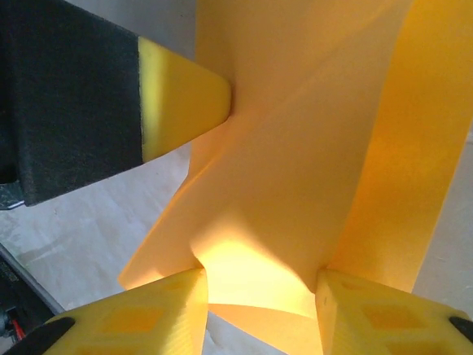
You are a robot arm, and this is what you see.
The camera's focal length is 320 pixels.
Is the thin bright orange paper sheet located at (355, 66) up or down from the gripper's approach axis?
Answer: up
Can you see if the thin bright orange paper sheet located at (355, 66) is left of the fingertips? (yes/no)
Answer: no
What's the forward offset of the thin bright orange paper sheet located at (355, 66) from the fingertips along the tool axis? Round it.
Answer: 1 inch
